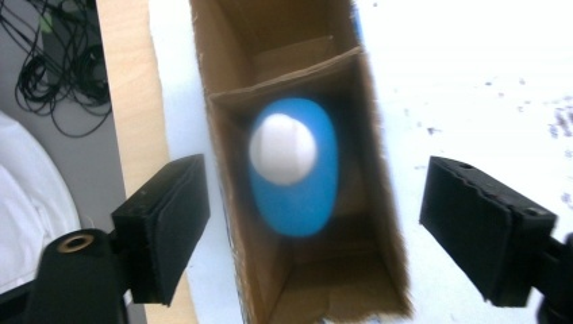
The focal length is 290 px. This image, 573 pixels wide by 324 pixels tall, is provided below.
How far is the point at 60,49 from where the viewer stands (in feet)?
3.552

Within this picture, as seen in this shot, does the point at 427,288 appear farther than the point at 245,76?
Yes

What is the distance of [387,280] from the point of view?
0.208 m

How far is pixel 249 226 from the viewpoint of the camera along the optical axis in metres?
0.199

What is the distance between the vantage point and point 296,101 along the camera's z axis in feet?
0.556

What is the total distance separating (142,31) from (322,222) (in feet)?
1.209

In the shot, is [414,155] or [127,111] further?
[127,111]

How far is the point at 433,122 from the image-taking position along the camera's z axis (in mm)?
311

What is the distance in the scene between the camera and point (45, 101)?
1141 mm

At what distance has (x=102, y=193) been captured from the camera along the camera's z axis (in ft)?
3.573

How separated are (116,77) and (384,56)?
34.5 centimetres

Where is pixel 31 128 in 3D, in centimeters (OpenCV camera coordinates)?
(-100.7, -13.0, 115.3)

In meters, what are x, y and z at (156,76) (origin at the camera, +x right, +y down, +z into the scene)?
(-0.169, -0.112, 0.381)

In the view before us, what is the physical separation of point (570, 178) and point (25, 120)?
159.5 cm

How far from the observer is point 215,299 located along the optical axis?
34.1 cm

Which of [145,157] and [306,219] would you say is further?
[145,157]

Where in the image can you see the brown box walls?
(383,223)

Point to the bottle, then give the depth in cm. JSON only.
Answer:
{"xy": [293, 168], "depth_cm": 13.8}

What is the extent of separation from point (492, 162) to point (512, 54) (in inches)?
4.51
